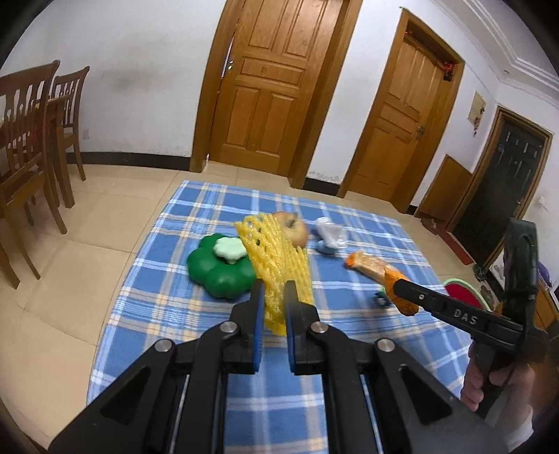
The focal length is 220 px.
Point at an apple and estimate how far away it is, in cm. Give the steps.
Position in the image: (296, 229)
Opposite edges: (284, 211), (305, 245)
Size in pixels = √((305 - 284)² + (245 - 211)²) = 40 px
True size ≈ 5.2 cm
Depth = focal length × true size / size in pixels = 220 × 5.2 / 40 = 28.6 cm
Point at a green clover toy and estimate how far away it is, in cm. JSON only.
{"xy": [224, 279], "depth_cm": 21.9}
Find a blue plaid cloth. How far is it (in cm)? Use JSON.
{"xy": [274, 409], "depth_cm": 14.0}
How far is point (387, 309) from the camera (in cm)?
27.0
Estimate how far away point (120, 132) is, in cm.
130.1
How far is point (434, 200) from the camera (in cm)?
212.2
